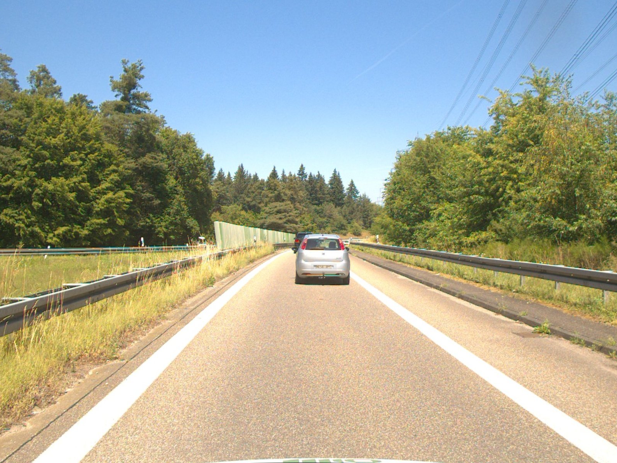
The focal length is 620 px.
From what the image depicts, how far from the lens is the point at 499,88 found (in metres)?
36.0

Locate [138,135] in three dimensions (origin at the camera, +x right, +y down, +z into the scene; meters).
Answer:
(-18.96, -10.15, 68.98)

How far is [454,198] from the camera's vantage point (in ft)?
127

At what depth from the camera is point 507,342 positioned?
9.04m

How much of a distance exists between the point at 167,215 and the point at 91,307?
66224 millimetres

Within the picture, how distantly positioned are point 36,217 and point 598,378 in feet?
196

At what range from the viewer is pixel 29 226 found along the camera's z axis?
200ft

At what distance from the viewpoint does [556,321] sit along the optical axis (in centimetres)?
1029

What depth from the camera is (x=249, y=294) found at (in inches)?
610

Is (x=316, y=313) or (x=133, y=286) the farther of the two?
(x=316, y=313)

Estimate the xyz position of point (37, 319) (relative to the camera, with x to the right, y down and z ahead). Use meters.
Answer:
(-3.07, 0.95, 7.03)

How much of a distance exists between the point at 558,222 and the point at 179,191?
177 feet

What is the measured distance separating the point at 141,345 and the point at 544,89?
3204cm

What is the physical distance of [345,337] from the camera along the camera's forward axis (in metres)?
9.35

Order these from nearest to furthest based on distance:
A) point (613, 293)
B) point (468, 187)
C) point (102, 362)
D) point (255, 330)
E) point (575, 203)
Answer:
point (102, 362) → point (255, 330) → point (613, 293) → point (575, 203) → point (468, 187)

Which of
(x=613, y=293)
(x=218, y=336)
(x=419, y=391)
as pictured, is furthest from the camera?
(x=613, y=293)

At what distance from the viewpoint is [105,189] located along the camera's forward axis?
6187 cm

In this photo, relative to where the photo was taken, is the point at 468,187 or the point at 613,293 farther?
the point at 468,187

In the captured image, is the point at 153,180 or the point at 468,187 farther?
the point at 153,180

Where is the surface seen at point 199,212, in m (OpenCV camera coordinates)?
(-13.10, -2.15, 74.81)

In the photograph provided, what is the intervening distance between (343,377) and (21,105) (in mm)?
62357

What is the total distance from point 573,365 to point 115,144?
64808 millimetres

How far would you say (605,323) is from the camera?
9.76 m
